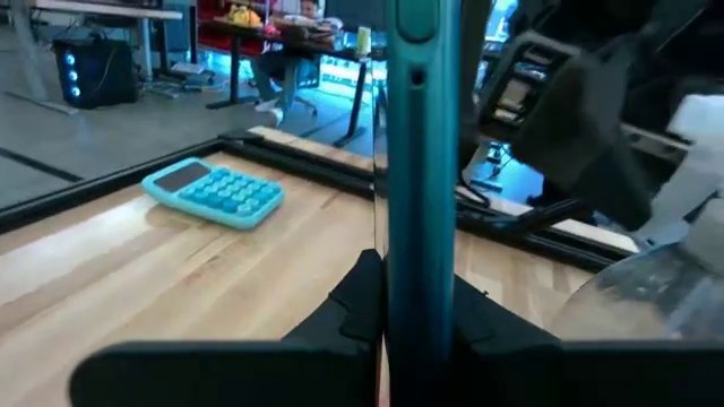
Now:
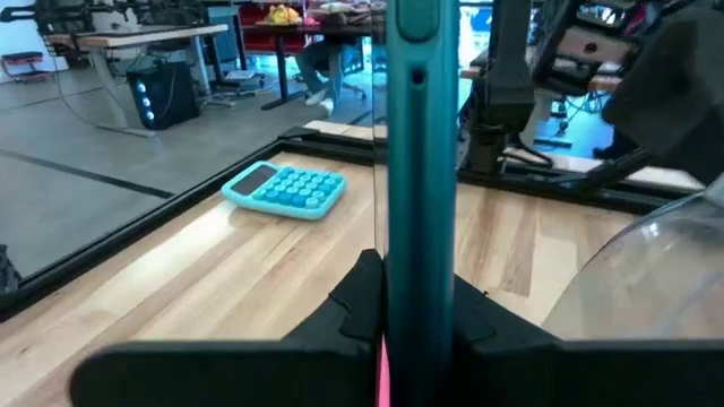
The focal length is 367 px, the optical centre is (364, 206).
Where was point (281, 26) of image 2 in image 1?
[240, 27]
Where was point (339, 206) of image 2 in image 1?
[273, 218]
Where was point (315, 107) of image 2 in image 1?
[263, 115]
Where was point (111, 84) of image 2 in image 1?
[32, 48]
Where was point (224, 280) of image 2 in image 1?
[126, 285]
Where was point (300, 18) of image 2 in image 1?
[261, 24]
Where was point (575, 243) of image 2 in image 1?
[501, 283]
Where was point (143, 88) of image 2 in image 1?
[71, 61]
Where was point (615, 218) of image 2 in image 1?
[539, 263]
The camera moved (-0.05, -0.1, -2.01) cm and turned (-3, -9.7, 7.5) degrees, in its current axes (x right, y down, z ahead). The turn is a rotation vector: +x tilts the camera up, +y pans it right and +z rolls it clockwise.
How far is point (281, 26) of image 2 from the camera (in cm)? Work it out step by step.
Match in image 1: (240, 27)
Lens distortion: small
With the camera's turn undone = (240, 27) rotated by (3, 9.7, -7.5) degrees = (281, 25)
Shift in y = 25 − 26 = -1 px, too small to triangulate
Depth ≈ 361.4 cm
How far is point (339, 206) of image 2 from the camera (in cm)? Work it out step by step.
Match in image 1: (273, 218)
Lens distortion: small
With the camera's turn undone = (273, 218) rotated by (3, 9.7, -7.5) degrees = (338, 206)
Shift in x = 338 − 339 = -1 px, too small to triangulate
Depth ≈ 53.5 cm
